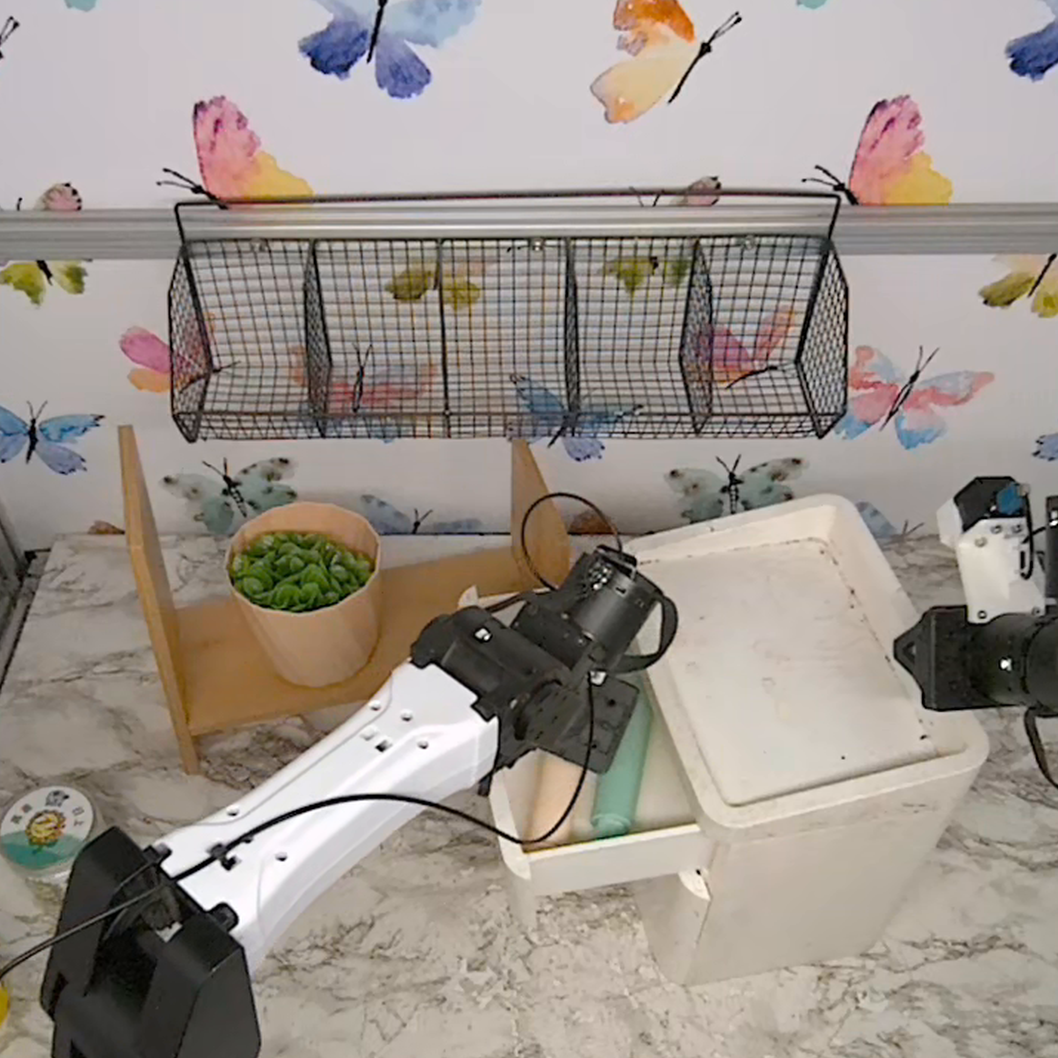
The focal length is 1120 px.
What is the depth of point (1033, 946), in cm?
94.4
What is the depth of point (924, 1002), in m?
0.915
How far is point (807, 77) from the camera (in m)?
0.878
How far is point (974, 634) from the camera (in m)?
0.701
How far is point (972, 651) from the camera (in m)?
0.697
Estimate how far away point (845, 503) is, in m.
0.883
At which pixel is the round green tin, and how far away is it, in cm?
(45, 829), 92.1 cm
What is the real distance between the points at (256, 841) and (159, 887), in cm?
4.7
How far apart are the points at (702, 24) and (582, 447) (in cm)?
42.6
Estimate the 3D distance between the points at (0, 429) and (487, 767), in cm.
78.4
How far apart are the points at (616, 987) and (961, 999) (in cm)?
28.3
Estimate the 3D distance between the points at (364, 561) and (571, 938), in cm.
37.3
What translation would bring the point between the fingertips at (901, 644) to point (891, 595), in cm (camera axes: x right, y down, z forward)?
-0.2, -3.6, 1.6
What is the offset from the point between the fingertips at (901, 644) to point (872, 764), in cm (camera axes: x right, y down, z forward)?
-3.9, 8.3, -5.0
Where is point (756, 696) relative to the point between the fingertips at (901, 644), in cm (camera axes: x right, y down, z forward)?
-10.6, 3.8, -0.2
